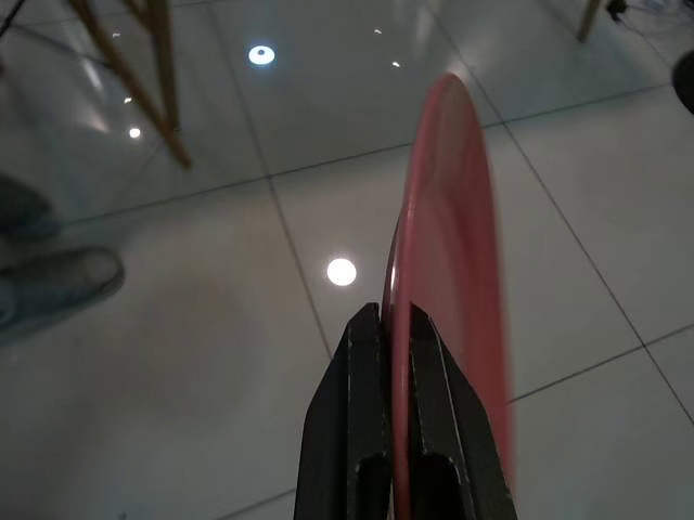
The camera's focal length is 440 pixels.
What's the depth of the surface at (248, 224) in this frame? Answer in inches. 32.4 in
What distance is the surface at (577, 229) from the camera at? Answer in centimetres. 89.3 cm
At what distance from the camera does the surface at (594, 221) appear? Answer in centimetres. 90.5 cm
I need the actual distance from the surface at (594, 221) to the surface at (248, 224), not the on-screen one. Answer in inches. 27.7 in
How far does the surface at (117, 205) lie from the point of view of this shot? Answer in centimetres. 82.7 cm
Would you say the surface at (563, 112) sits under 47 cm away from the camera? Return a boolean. False
